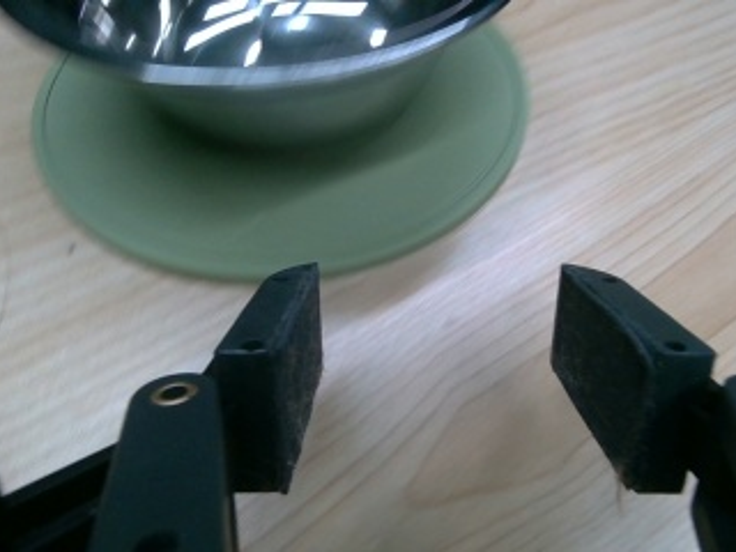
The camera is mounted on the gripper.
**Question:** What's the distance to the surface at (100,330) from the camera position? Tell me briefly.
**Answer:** Somewhere near 4.9 inches.

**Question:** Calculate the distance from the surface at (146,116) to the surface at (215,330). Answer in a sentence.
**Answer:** I'd say 3.1 inches.

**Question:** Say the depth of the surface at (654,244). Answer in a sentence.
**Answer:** The camera is 5.3 inches from the surface at (654,244).

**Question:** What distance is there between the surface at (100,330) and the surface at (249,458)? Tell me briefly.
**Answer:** roughly 2.9 inches

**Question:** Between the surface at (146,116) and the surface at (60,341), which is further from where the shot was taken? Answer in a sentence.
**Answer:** The more distant is the surface at (146,116).

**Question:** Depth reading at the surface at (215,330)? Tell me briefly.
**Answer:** Estimated at 4.8 inches.

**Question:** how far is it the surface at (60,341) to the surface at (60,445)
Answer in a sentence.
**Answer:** The distance is about 1.0 inches.

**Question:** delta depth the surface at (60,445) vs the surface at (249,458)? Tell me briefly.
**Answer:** Just about 1.5 inches.

